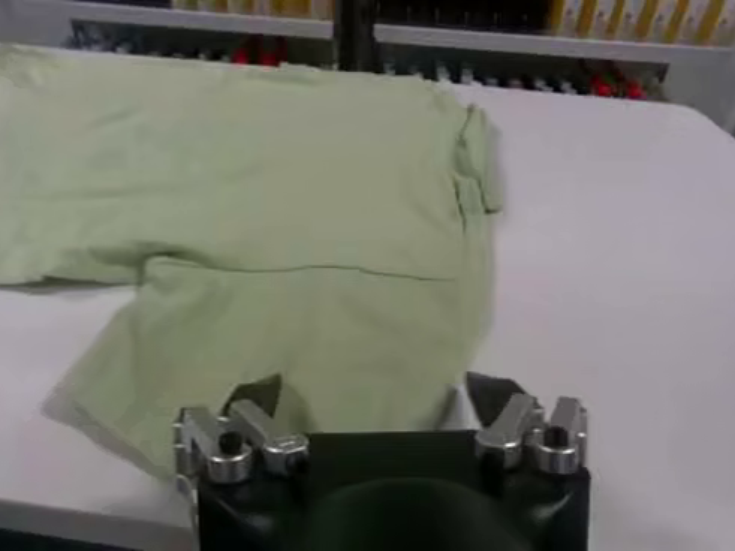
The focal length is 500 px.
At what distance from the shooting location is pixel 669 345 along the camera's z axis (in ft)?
0.986

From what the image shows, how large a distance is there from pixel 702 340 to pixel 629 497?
0.132 m

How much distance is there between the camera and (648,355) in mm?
294

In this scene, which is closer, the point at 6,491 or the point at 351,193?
the point at 6,491

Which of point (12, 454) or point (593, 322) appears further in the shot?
point (593, 322)

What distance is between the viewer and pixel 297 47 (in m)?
1.327

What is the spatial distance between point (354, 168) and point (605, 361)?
24.7 cm

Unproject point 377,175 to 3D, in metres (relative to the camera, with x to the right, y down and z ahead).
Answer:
(0.009, -0.084, 0.420)

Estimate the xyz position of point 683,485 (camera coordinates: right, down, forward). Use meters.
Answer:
(0.149, 0.099, 0.231)

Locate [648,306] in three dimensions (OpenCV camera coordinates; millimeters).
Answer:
(185, 20, 326)

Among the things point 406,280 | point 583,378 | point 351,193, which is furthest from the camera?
point 351,193

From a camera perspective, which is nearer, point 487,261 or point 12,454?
point 12,454

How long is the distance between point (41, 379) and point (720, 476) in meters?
0.338

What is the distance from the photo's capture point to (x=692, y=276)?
353mm

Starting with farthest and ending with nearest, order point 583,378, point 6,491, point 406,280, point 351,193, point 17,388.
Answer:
1. point 351,193
2. point 406,280
3. point 583,378
4. point 17,388
5. point 6,491

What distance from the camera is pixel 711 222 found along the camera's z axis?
407 millimetres

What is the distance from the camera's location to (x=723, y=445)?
24.8 centimetres

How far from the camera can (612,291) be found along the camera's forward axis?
337mm

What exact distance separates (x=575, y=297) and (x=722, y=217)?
0.188 m

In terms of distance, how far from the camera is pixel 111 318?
282 mm

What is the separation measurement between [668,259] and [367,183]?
0.236 meters

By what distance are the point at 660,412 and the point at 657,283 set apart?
11.5 cm

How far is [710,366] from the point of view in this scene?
28.8cm
